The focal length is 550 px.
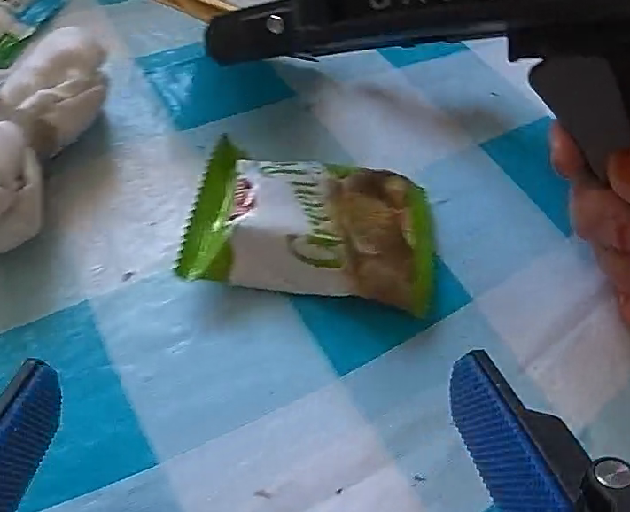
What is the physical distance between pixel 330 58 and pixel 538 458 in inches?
8.26

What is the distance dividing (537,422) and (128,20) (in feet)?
0.838

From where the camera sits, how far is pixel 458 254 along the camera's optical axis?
0.189 meters

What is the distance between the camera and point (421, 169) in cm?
21.1

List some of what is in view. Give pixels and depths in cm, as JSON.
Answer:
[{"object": "green cookie packet", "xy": [316, 227], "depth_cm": 16.1}]

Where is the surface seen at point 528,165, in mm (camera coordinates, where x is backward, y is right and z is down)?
(-223, 94, -38)

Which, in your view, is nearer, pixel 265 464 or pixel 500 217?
pixel 265 464

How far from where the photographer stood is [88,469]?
0.422 feet

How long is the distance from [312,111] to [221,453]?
14.3cm

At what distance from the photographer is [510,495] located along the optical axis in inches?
3.45

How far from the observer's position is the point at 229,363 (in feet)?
0.505

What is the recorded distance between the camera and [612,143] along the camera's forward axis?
0.145 meters

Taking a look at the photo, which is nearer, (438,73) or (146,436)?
(146,436)

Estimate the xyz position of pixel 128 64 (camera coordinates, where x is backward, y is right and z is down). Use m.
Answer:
(-0.225, -0.083, -0.087)

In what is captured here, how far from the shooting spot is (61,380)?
0.141m

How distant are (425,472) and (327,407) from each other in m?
0.034

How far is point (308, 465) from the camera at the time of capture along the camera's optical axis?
0.459 feet

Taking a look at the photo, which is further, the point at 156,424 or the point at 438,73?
the point at 438,73
